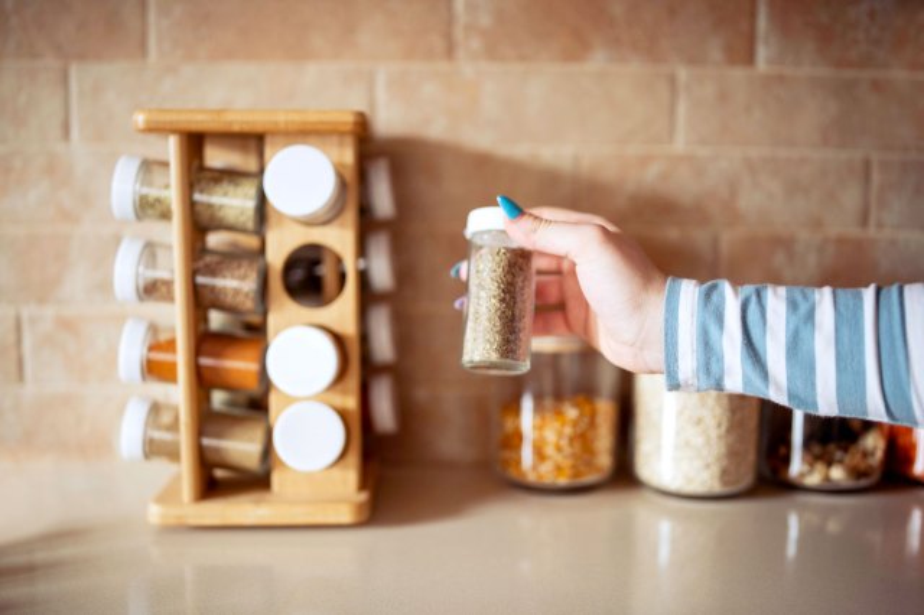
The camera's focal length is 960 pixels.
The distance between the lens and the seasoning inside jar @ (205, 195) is 600 mm.
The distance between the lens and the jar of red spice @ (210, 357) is 619 mm.
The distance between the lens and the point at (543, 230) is 546 mm.
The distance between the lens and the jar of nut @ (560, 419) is 661 mm.
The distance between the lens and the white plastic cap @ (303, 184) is 576 mm.
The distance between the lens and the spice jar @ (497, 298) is 561 mm.
